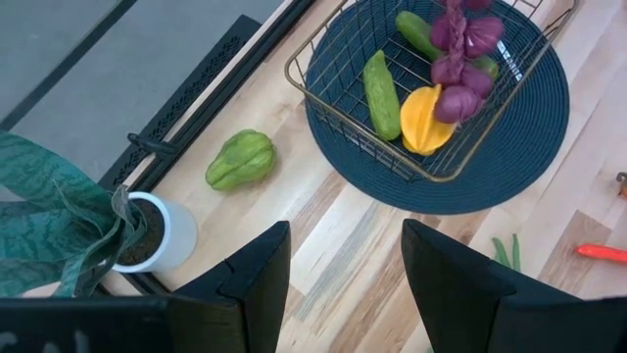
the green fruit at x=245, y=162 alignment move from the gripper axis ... 10.3cm to the left / 6.3cm down
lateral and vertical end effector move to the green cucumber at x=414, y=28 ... 13.2cm to the right / 10.6cm up
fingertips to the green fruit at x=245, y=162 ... 32.1cm
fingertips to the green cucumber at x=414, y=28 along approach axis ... 41.4cm
